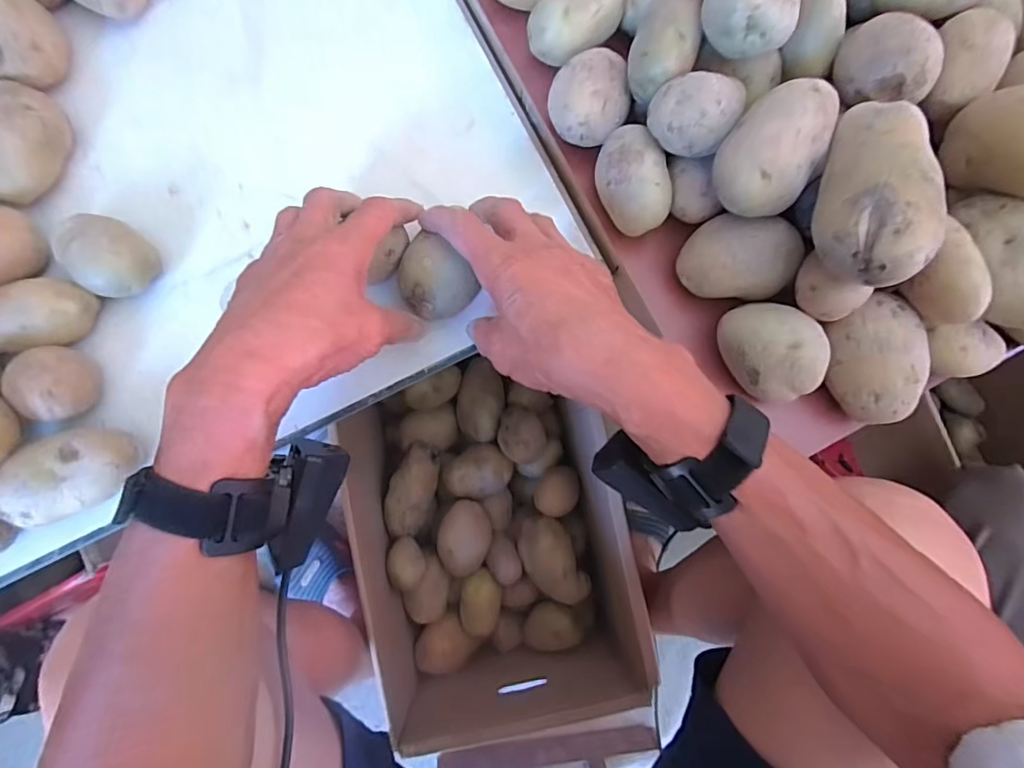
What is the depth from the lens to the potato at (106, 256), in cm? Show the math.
Opposite edges: (53, 256), (160, 256)
True size parallel to the image plane ≈ 7.5 cm
Size in the image = 160 − 53 = 107 px
Focal length ≈ 520 px
Depth = focal length × true size ÷ size in the image = 520 × 7.5 ÷ 107 = 36.4 cm
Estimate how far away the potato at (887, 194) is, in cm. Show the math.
Opposite edges: (878, 101), (878, 287)
True size parallel to the image plane ≈ 10.7 cm
Size in the image = 287 − 101 = 186 px
Depth = focal length × true size ÷ size in the image = 520 × 10.7 ÷ 186 = 29.9 cm
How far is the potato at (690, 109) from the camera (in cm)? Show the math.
Opposite edges: (646, 111), (744, 110)
True size parallel to the image plane ≈ 6.5 cm
Size in the image = √((744 − 646)² + (111 − 110)²) = 98 px
Depth = focal length × true size ÷ size in the image = 520 × 6.5 ÷ 98 = 34.5 cm
